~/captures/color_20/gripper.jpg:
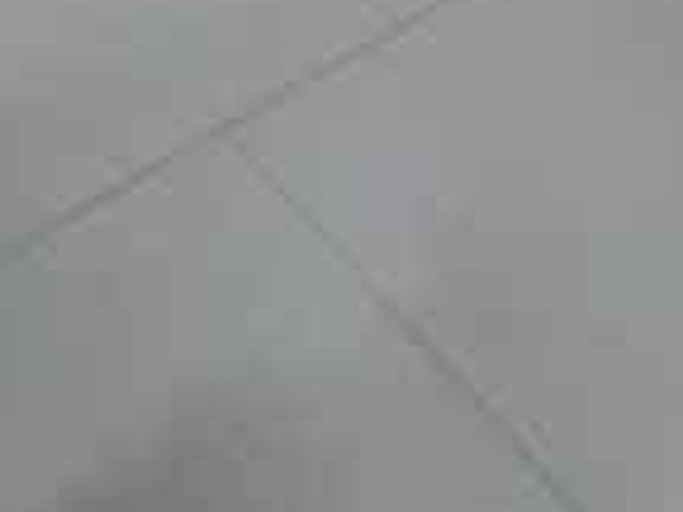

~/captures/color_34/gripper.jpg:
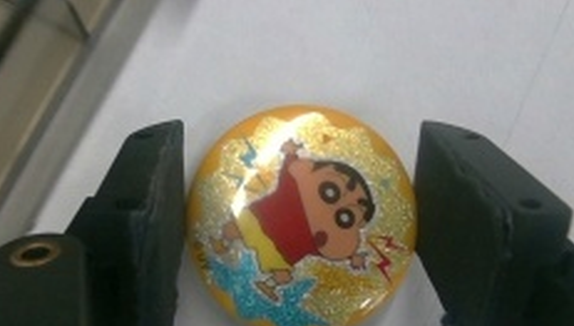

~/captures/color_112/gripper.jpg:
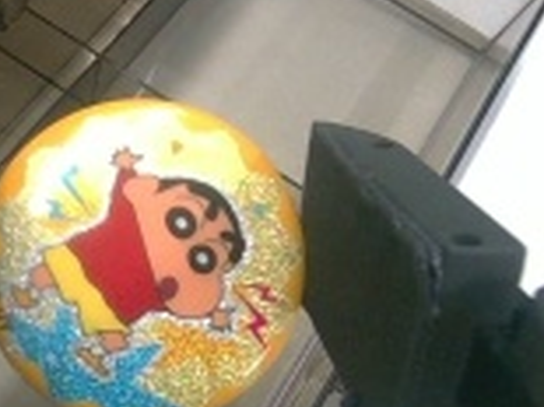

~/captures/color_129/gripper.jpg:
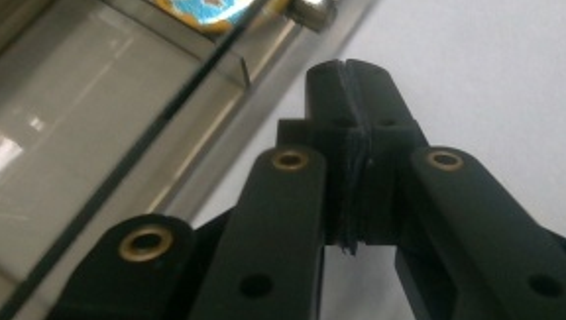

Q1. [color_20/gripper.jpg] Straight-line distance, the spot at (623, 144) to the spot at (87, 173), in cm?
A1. 8.8 cm

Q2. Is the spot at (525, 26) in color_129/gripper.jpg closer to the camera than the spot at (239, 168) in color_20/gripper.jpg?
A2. Yes

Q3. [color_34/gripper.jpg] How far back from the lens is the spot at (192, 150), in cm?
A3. 11.9 cm

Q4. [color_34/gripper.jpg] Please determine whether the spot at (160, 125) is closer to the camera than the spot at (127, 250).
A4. No

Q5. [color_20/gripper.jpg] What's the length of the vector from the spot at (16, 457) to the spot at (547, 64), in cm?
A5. 11.0 cm

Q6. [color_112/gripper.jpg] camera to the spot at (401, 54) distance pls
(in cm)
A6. 19.5 cm

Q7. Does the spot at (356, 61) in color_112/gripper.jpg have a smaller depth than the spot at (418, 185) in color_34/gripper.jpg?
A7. No

